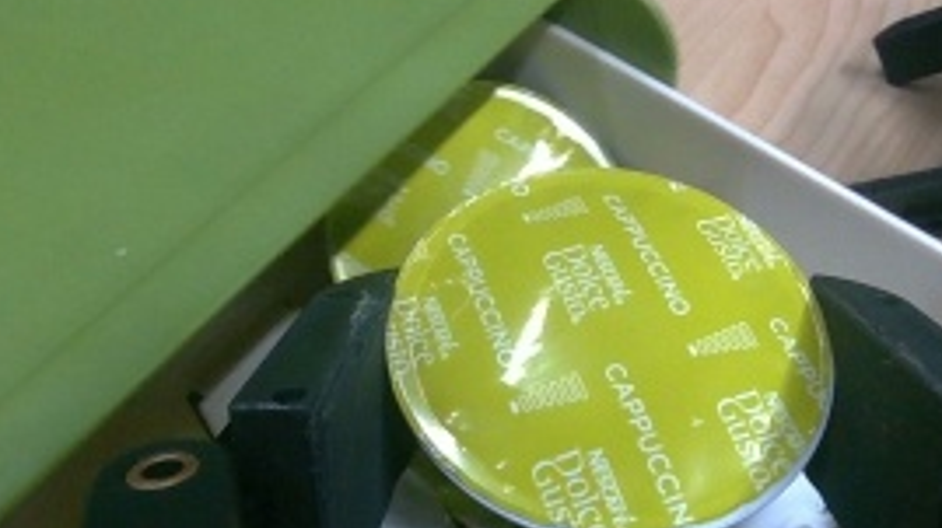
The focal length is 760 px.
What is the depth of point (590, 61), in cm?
12.5
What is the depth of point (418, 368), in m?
0.080
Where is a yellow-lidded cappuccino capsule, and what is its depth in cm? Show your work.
Position in the image: (499, 138)
Edge pixels: (328, 224), (562, 113)
Size in pixels = √((562 - 328)² + (224 - 113)²) = 259 px
Real size ≈ 4.5 cm
Distance from the camera = focal length · real size / size in pixels = 760 · 4.5 / 259 = 13.2 cm
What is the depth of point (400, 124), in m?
0.098
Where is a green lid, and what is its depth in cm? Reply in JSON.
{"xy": [113, 71], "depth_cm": 10.5}
